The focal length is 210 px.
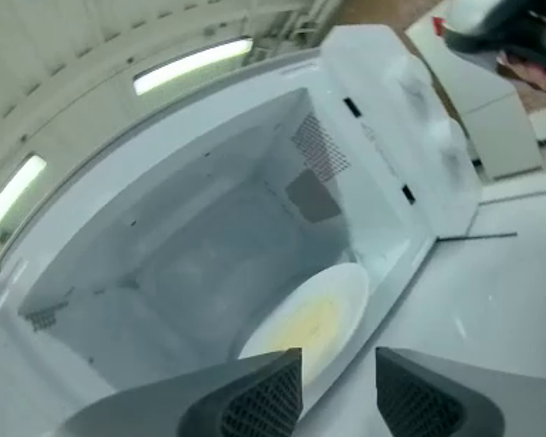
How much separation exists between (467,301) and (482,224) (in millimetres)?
114

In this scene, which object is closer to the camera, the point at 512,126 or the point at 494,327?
the point at 494,327

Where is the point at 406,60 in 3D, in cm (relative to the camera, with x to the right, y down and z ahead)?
(10.8, -15.0, 14.8)

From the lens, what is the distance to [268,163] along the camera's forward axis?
1.091ft

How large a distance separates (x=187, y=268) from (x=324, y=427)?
30.9cm

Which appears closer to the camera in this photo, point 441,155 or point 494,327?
point 494,327

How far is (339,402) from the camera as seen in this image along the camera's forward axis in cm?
12.9

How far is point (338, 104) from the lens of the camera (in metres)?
0.179

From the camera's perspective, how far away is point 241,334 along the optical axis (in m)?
0.353

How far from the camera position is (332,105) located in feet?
0.582

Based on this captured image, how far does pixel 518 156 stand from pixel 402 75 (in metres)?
1.608

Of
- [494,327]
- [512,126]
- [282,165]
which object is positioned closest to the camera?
[494,327]

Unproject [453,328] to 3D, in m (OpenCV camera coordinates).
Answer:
(0.136, 0.085, 0.112)

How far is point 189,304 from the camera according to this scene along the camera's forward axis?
13.65 inches

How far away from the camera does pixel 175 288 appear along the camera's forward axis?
1.135ft

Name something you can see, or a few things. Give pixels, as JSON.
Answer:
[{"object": "plate", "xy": [311, 319]}]

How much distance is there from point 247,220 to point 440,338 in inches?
13.65

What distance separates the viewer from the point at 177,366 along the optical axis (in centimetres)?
28.8
